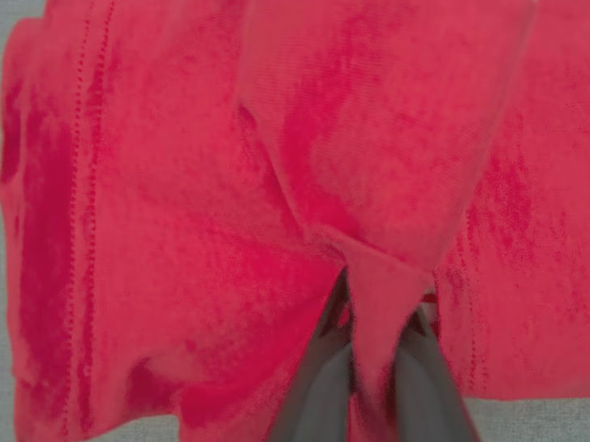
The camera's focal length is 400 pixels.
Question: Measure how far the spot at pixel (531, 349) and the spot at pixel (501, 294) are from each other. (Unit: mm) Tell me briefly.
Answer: Approximately 25 mm.

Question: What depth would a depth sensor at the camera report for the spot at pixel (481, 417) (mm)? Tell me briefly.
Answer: About 163 mm from the camera.

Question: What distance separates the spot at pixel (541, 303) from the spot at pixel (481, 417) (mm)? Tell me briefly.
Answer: My estimate is 58 mm.

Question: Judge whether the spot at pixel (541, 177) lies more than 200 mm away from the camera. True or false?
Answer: false

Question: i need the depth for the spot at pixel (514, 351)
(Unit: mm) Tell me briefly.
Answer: I'd estimate 147 mm.

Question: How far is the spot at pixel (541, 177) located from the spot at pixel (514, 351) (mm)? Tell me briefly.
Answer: Around 74 mm, point to point.

